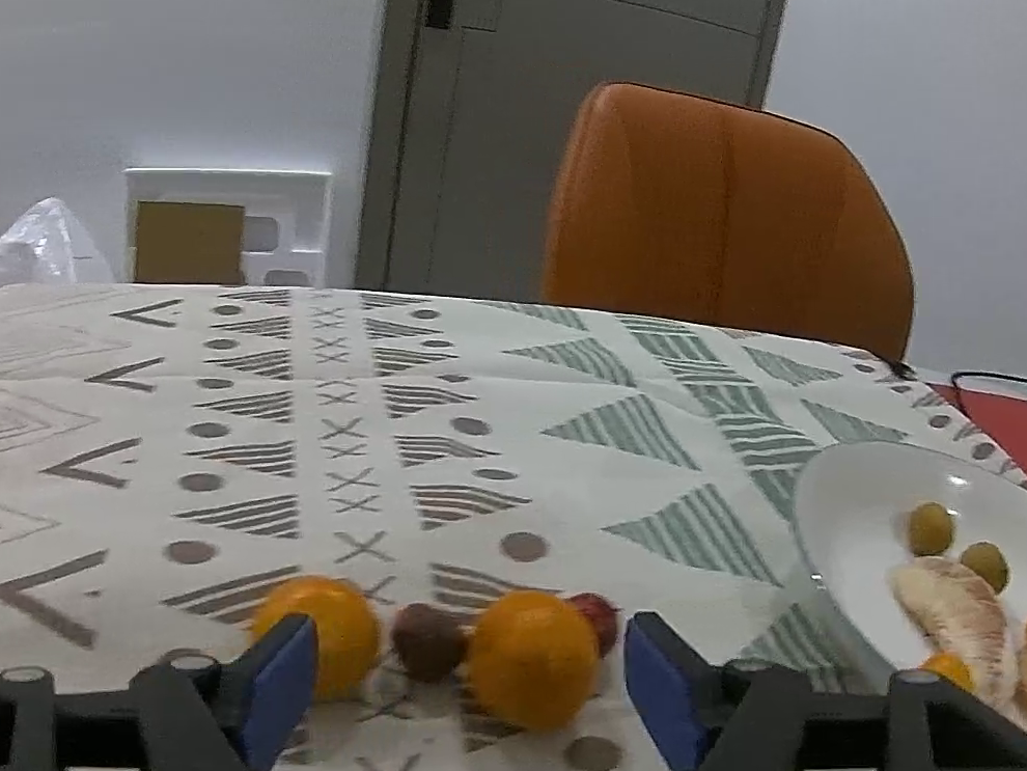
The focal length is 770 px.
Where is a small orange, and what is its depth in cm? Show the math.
Location: (347, 625)
Opposite edges: (277, 586), (366, 671)
Span in pixels = sqrt((366 - 277)^2 + (671 - 586)^2) = 123 px
Real span ≈ 3.8 cm
Distance = focal length * real span / span in pixels = 770 * 3.8 / 123 = 23.8 cm
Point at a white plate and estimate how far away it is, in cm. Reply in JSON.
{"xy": [854, 498], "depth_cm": 33.5}
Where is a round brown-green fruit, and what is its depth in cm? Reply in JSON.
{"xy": [928, 522], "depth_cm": 32.9}
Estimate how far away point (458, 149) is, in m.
1.626
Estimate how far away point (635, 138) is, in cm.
73.1
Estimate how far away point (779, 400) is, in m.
0.464
